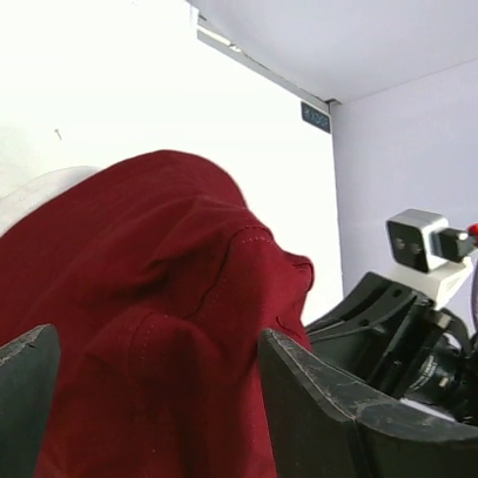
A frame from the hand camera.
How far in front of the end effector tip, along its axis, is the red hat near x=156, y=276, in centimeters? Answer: 3.8 centimeters
